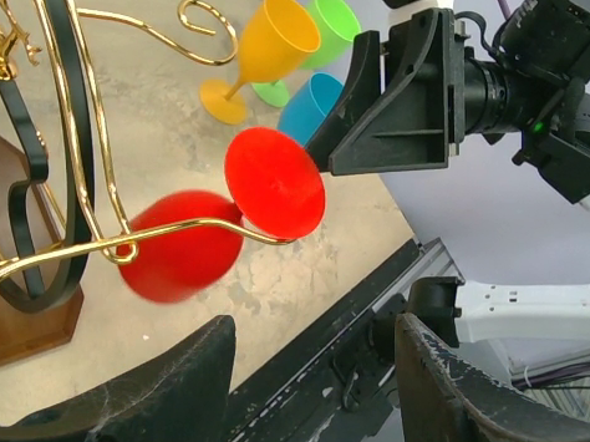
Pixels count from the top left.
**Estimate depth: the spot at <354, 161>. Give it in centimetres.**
Approximately 29.9 cm.

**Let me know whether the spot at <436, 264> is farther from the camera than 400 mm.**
Yes.

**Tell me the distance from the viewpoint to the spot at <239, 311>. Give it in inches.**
Approximately 22.3 in.

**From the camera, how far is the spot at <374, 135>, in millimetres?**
Approximately 303 mm.

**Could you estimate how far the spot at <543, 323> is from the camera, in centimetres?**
Approximately 51.1 cm.

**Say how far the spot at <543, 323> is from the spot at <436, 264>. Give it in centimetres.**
Approximately 35.6 cm.

